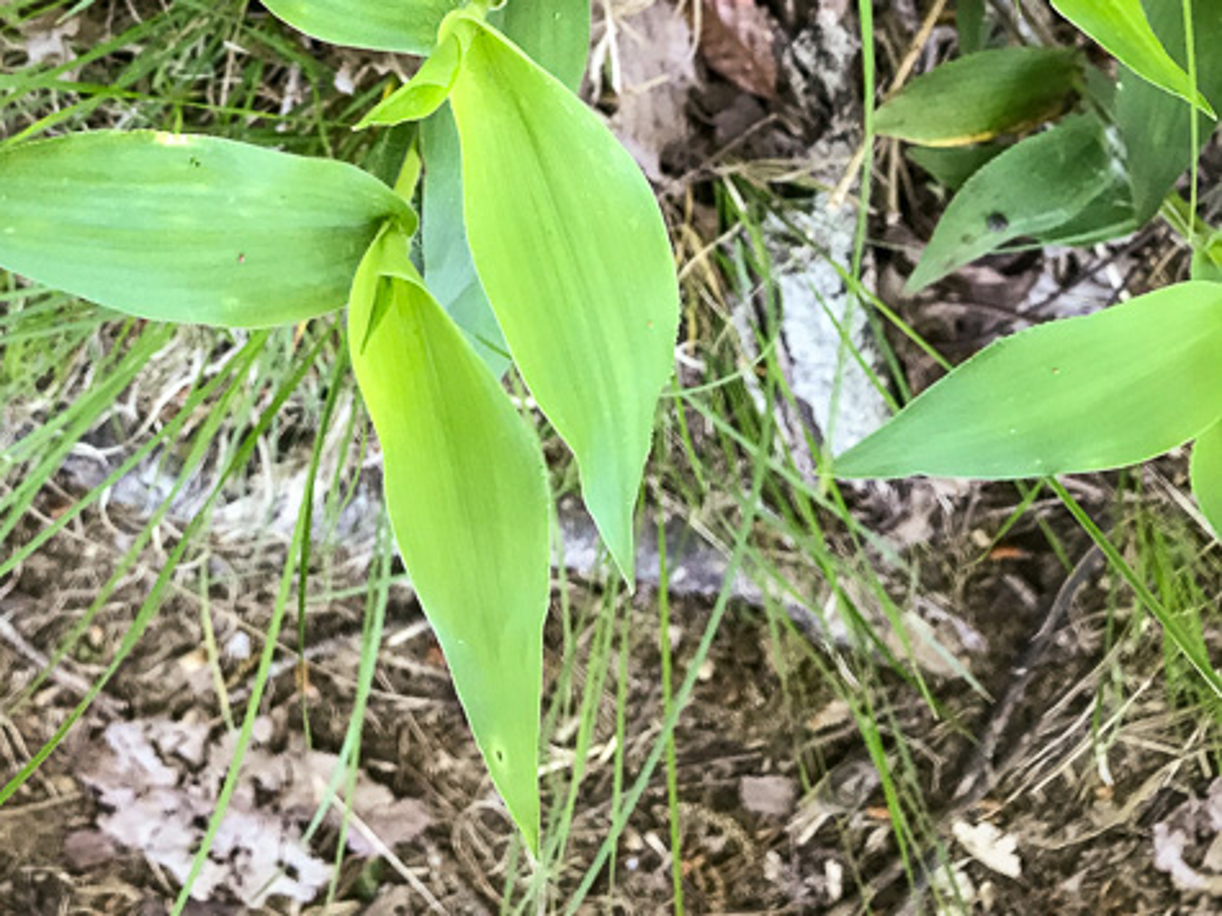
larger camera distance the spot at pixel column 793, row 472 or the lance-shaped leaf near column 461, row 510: The spot at pixel column 793, row 472
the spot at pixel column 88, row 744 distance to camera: 17.3 inches
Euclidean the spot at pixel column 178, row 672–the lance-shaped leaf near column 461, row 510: 8.0 inches
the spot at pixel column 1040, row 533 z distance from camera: 16.6 inches
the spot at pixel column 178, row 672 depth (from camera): 17.3 inches
